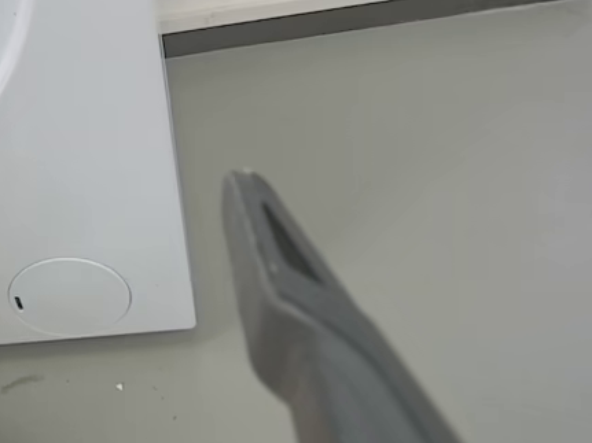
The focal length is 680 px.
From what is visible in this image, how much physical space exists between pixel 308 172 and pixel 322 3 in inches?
13.50

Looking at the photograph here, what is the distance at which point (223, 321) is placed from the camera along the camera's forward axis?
72.2 cm

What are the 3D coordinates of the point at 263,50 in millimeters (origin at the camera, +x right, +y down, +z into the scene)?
(-51, -279, 1129)

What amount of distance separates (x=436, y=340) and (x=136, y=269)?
29.5 cm

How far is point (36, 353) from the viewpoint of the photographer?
676 millimetres

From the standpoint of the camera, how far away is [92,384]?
2.158 feet

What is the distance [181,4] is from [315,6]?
0.21 metres

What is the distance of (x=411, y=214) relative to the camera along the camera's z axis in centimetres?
84.8

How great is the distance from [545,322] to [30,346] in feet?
1.62

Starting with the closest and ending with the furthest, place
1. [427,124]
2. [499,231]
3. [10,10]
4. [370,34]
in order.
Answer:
[10,10], [499,231], [427,124], [370,34]

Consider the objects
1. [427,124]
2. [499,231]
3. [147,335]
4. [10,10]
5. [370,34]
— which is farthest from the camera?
[370,34]

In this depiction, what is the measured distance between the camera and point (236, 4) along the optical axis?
42.45 inches

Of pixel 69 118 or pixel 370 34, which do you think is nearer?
pixel 69 118

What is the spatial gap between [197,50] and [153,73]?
676mm

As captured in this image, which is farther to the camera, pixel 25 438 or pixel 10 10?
pixel 25 438

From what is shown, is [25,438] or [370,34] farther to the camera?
[370,34]

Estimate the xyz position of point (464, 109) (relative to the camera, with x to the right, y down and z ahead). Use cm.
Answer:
(21.3, -15.1, 99.8)

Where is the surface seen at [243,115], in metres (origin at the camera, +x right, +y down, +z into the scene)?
(-0.072, -0.151, 0.993)

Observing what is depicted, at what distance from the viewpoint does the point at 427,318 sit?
738 millimetres

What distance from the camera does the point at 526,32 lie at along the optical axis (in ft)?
3.74

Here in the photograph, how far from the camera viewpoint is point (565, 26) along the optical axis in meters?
1.15

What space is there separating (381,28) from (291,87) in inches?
8.49

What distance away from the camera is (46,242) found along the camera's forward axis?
1.833ft
